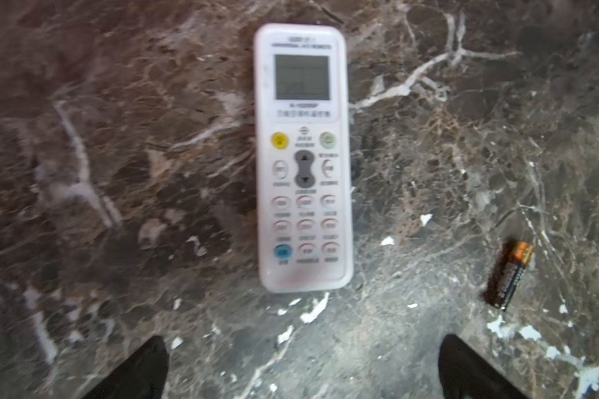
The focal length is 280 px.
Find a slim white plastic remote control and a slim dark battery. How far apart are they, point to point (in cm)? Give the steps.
Slim white plastic remote control: pixel (302, 66), depth ~ 15.2 cm
Slim dark battery: pixel (517, 261), depth ~ 17.6 cm
Gap in the image plane ~ 17.0 cm
Depth gap = 17.6 - 15.2 = 2.4 cm
Total distance = sqrt(gap in the image plane**2 + depth gap**2) = sqrt(17.0**2 + 2.4**2) = 17.2 cm
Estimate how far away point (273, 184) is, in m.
0.15
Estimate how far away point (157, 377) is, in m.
0.09
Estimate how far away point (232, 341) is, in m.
0.16
